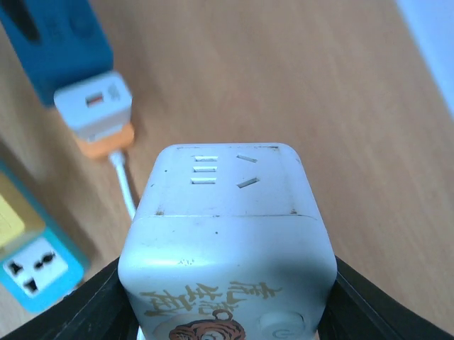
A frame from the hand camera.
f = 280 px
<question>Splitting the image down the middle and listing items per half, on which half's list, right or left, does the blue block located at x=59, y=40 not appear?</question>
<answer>right</answer>
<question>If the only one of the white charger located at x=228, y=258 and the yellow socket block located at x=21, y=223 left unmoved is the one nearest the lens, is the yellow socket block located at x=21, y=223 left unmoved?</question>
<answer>no</answer>
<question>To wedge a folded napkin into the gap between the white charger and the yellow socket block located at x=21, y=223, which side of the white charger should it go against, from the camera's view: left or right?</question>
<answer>left</answer>
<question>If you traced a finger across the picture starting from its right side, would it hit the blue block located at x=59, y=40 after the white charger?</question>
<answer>yes</answer>
